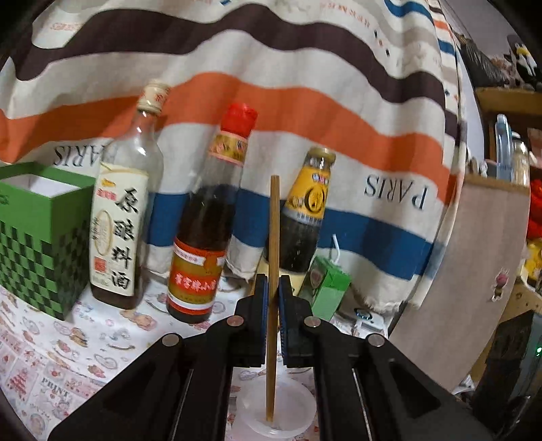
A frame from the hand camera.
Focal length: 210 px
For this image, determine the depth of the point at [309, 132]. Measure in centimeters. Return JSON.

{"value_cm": 22.6}

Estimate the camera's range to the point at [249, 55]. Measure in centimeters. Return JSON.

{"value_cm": 19.5}

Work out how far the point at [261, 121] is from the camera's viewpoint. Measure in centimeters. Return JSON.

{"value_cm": 23.2}

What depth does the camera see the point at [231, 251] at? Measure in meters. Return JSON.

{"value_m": 0.270}

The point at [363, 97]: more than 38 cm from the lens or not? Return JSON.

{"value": false}

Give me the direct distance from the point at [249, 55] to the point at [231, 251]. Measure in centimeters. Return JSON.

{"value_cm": 25.9}

